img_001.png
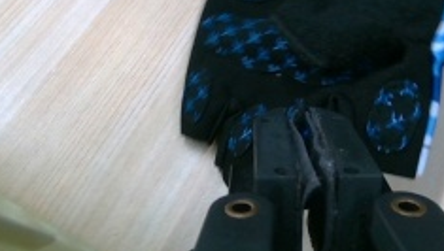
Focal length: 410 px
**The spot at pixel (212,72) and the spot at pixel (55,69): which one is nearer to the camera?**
the spot at pixel (212,72)

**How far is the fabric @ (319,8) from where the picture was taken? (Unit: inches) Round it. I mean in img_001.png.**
5in

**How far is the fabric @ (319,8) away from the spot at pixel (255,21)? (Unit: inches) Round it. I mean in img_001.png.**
1in

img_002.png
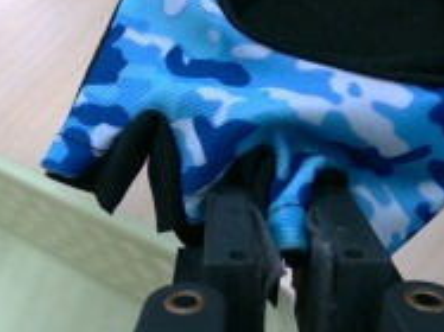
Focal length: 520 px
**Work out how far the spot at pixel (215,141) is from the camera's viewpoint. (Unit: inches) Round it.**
4in

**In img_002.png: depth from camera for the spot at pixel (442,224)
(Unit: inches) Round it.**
9in

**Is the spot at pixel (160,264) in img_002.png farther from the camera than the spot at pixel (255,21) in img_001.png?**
yes

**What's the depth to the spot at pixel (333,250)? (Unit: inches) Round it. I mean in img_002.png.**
3in

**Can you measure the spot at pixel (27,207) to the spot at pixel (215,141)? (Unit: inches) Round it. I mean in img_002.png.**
6in

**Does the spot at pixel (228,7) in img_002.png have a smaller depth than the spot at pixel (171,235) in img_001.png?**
yes

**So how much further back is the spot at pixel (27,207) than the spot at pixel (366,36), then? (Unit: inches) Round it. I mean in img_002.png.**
5in

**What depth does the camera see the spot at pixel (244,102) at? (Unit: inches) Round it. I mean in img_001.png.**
5in

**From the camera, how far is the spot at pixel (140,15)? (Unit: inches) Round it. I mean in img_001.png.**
7in

